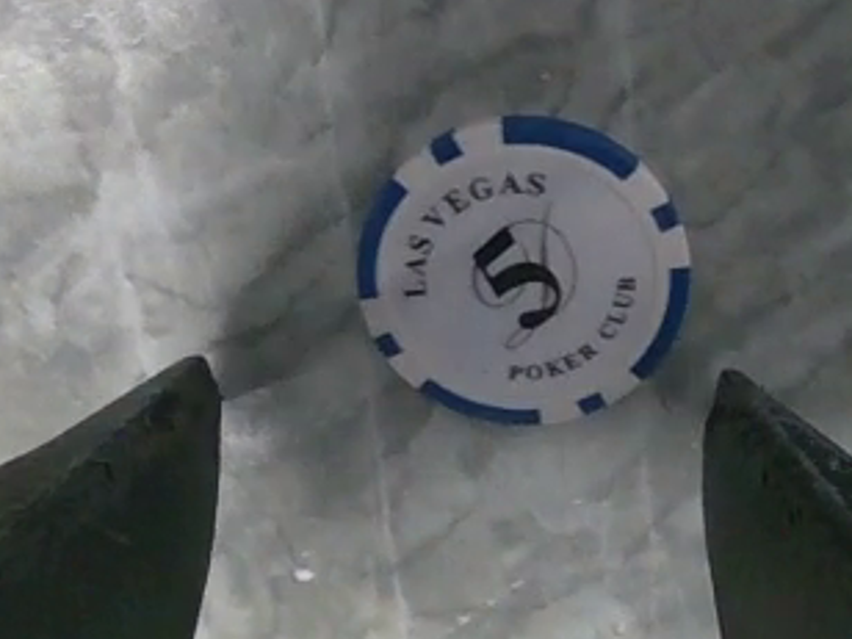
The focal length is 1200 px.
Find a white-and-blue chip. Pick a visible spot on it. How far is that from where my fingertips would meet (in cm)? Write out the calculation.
Where the fingertips would meet: at (462, 388), depth ≈ 14.9 cm
White-and-blue chip: at (526, 261), depth ≈ 14.4 cm
Forward = object depth - fingertip depth = 14.4 - 14.9 = -0.5 cm
Right of the fingertips ≈ 0.8 cm
Down from the fingertips ≈ -1.6 cm
Straight-line distance = √(forward² + right² + down²) = √((-0.5)² + 0.8² + (-1.6)²) = 1.9 cm
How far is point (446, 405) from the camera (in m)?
0.15
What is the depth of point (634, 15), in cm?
13.3
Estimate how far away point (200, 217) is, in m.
0.14
